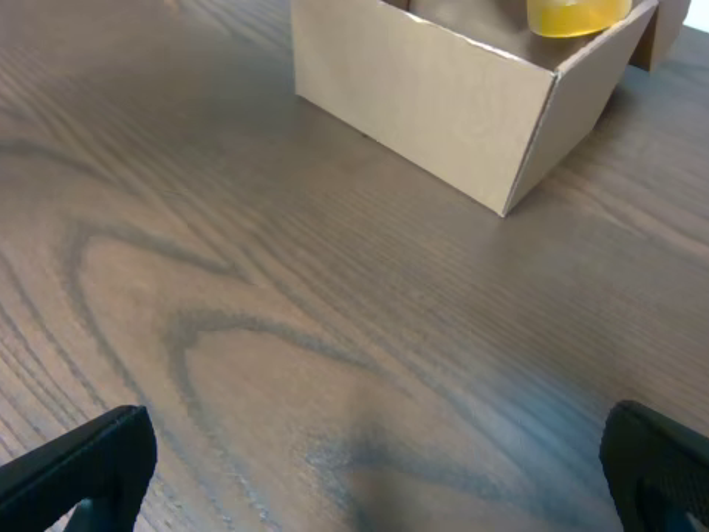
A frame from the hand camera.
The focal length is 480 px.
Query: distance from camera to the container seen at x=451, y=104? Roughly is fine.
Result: about 0.28m
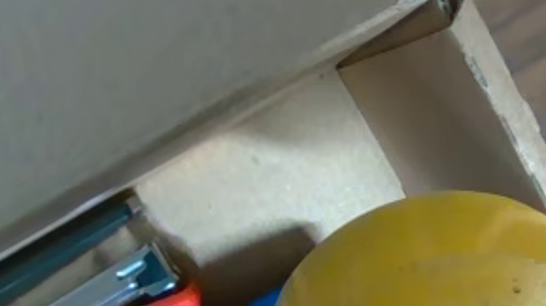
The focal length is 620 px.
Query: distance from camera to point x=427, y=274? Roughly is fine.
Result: about 0.07m
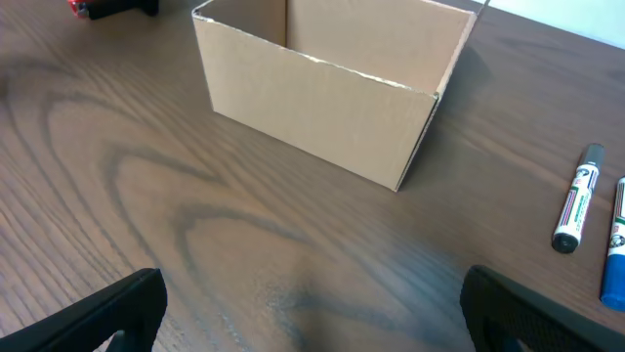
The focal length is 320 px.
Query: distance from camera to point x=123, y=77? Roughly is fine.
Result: about 0.34m
